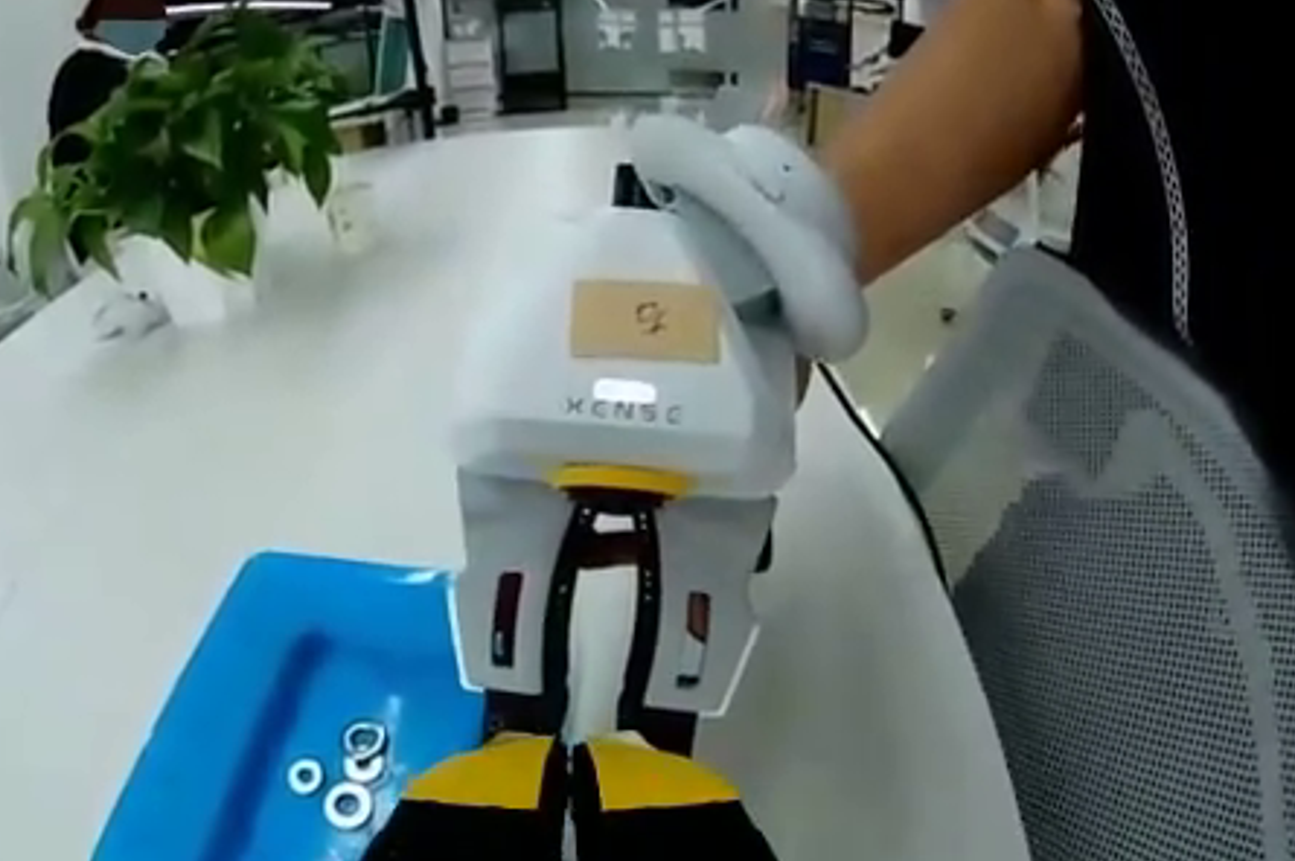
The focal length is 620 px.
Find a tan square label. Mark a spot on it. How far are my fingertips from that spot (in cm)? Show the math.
Where the fingertips would meet: pixel (582, 751), depth ~ 11.6 cm
Tan square label: pixel (647, 318), depth ~ 10.7 cm
Forward = object depth - fingertip depth = 10.7 - 11.6 = -0.9 cm
Right of the fingertips ~ 1.1 cm
Down from the fingertips ~ -8.4 cm
Total distance = sqrt(forward**2 + right**2 + down**2) = sqrt((-0.9)**2 + 1.1**2 + (-8.4)**2) = 8.5 cm
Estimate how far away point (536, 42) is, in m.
5.13
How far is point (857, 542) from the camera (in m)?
0.30
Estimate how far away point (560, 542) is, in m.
0.17
